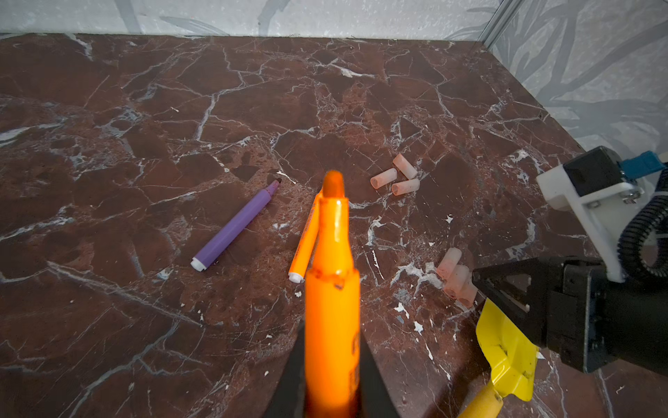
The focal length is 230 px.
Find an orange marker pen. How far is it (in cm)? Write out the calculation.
Location: (332, 276)
Opposite edges: (305, 294), (359, 294)
Size in the image = 359 - 305 = 54 px
Physical size ≈ 1.3 cm
Depth = focal length * physical size / size in the image = 230 * 1.3 / 54 = 5.5 cm
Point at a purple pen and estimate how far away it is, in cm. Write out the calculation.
Location: (219, 242)
Opposite edges: (194, 268), (279, 182)
Size in the image = sqrt((279 - 194)^2 + (268 - 182)^2) = 121 px
Physical size ≈ 11.8 cm
Depth = focal length * physical size / size in the image = 230 * 11.8 / 121 = 22.4 cm
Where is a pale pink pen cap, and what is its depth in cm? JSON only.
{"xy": [388, 176], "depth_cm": 31.2}
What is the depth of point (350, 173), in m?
0.316
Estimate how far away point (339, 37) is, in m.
0.501
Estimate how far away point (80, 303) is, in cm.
19.2
